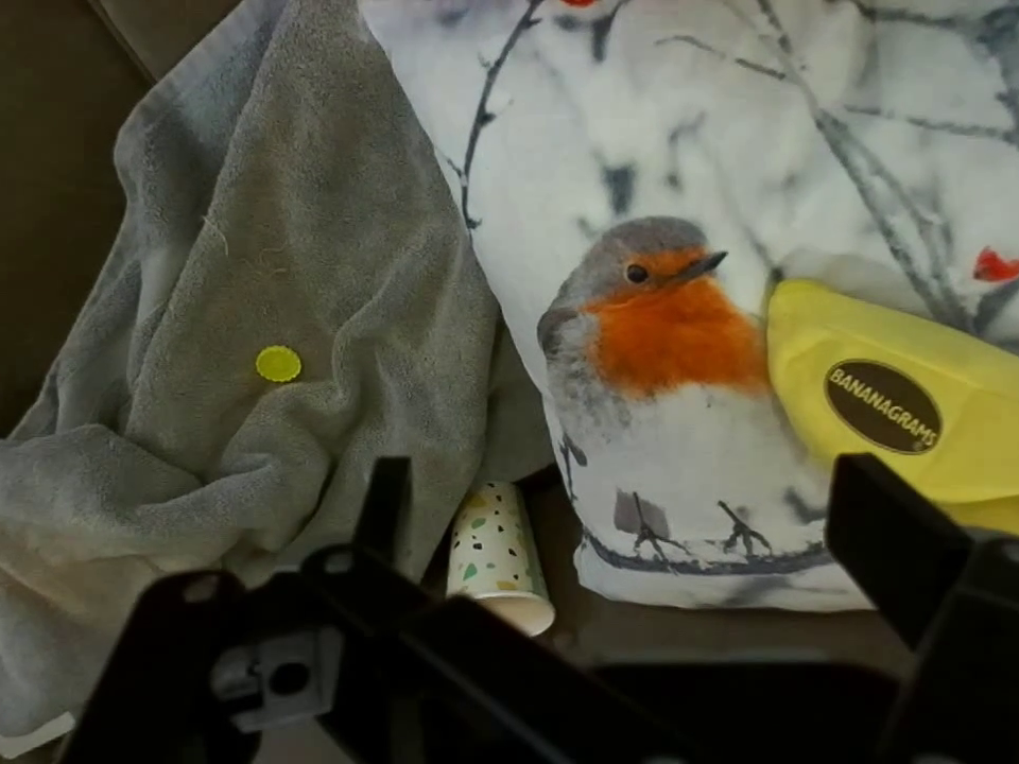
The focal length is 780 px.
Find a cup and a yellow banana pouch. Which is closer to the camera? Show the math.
Cup: at (496, 548), depth ≈ 59.1 cm
Yellow banana pouch: at (972, 413), depth ≈ 30.9 cm
Depths: 30.9 < 59.1
Closer to the camera: yellow banana pouch
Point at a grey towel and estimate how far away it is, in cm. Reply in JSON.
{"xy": [325, 245], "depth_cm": 53.6}
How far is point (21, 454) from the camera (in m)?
0.505
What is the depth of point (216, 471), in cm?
57.8
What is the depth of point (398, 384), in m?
0.571
